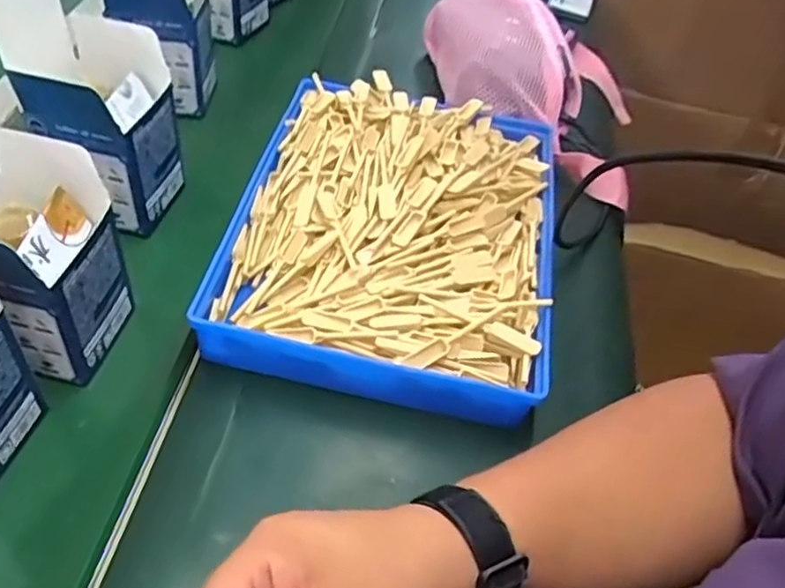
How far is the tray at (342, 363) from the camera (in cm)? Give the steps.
Opposite edges: (187, 311), (549, 388)
Physical span ≈ 28.7 cm
Span in the image = √((549 - 187)² + (388 - 311)²) = 370 px
Focal length ≈ 660 px
Distance from the camera = focal length × physical span / span in the image = 660 × 28.7 / 370 = 51.2 cm
